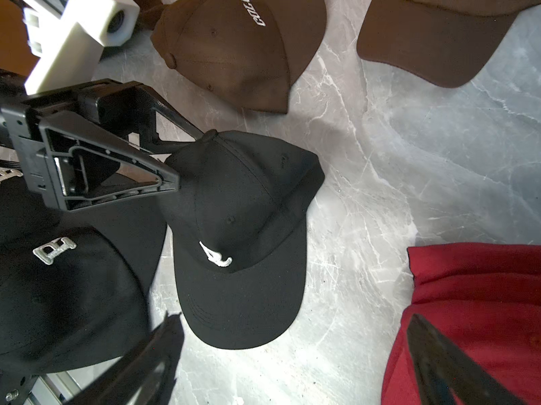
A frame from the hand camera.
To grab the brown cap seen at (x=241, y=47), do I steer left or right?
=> left
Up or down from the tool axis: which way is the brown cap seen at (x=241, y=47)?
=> up
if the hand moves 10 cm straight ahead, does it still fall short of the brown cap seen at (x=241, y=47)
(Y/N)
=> Y
